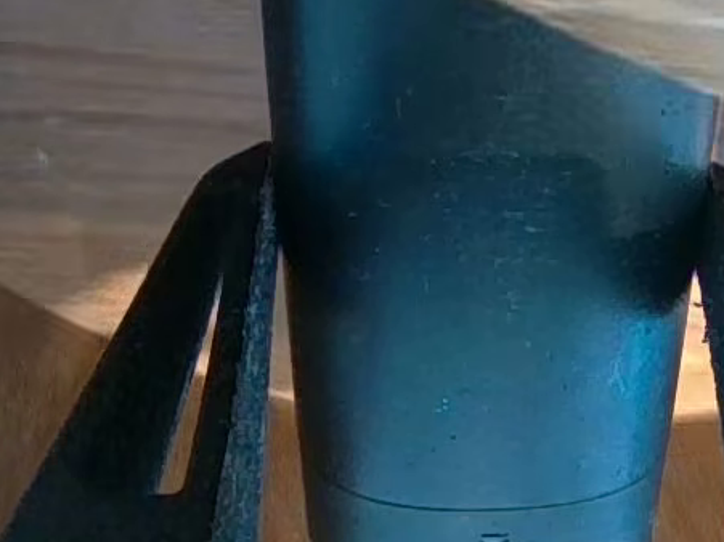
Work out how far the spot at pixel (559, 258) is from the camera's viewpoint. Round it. 11 cm
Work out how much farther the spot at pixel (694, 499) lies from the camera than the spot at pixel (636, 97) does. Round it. 11 cm
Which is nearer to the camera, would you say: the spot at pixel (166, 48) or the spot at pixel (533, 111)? The spot at pixel (533, 111)
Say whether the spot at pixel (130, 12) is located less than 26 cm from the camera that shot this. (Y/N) Y
